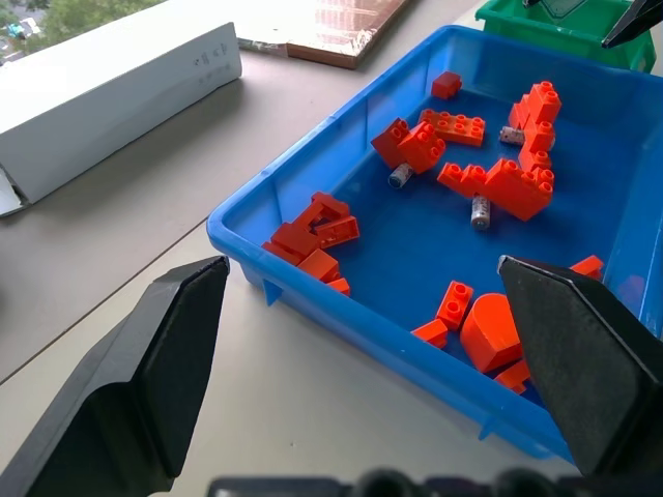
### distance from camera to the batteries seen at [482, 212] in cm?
Approximately 29.0 centimetres.

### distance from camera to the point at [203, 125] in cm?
Approximately 38.7 centimetres.

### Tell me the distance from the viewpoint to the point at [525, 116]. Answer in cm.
Approximately 34.5 centimetres.

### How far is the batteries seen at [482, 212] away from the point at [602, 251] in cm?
Approximately 8.6 centimetres.

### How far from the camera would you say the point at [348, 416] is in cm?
Approximately 21.5 centimetres.

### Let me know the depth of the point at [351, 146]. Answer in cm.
Approximately 32.2 centimetres.

